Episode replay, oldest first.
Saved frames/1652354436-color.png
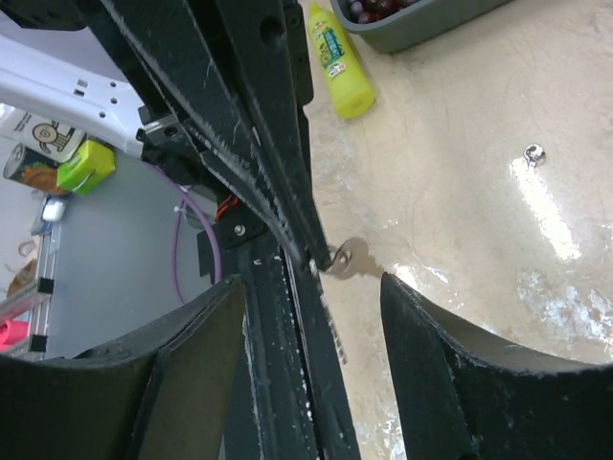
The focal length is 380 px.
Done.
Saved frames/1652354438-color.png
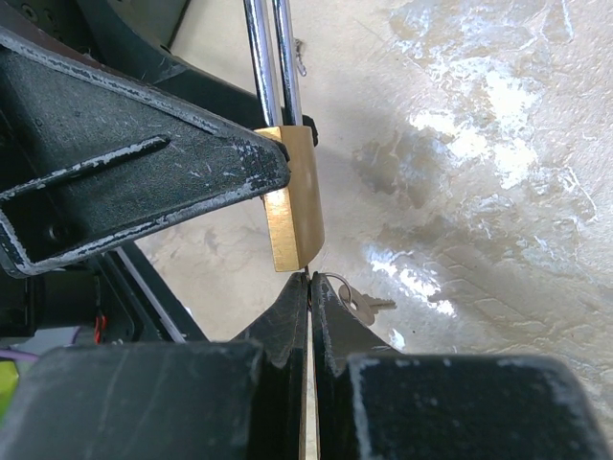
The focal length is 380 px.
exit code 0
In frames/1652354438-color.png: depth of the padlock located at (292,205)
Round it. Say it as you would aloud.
twelve centimetres
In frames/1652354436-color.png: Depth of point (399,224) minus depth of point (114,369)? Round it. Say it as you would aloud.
thirty-two centimetres
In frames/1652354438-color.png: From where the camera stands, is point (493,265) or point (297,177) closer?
point (297,177)
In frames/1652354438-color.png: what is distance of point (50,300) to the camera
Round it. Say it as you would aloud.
thirty-eight centimetres
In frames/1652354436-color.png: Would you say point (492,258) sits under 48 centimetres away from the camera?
yes
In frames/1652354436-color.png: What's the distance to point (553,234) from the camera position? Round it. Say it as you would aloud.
thirty centimetres
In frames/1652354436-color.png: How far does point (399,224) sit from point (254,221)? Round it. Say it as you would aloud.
eighteen centimetres
